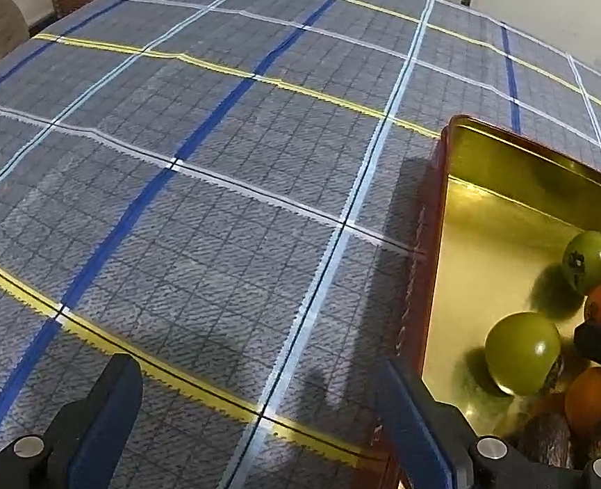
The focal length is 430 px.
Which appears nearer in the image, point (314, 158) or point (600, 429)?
point (600, 429)

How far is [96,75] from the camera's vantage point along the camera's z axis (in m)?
0.289

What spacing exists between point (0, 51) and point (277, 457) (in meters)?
1.601

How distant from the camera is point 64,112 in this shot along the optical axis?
0.259 meters

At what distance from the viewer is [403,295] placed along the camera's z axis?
20.5cm

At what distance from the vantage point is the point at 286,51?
33.3 cm

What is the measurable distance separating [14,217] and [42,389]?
105 millimetres

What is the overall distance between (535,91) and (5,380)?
0.478 meters

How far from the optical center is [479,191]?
0.253 metres

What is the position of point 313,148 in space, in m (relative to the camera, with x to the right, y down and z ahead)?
(0.009, -0.059, 0.260)

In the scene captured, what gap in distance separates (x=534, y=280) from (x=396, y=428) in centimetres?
16.7

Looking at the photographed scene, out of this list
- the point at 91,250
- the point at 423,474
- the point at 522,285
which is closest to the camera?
the point at 423,474

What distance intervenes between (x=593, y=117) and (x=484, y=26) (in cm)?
18.0

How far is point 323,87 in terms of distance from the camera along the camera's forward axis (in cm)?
30.5

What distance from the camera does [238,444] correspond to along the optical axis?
15.4 cm

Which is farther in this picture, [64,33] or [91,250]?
[64,33]

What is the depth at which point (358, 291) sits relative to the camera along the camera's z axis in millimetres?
203

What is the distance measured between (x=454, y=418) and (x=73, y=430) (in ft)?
0.270

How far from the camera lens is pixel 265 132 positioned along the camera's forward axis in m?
0.264

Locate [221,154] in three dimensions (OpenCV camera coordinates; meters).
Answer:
(-0.047, -0.054, 0.248)

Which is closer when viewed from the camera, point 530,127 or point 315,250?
point 315,250

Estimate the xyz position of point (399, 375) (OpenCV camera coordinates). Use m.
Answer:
(0.026, 0.033, 0.103)

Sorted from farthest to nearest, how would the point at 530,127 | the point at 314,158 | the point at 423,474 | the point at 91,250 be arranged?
the point at 530,127 > the point at 314,158 > the point at 91,250 > the point at 423,474
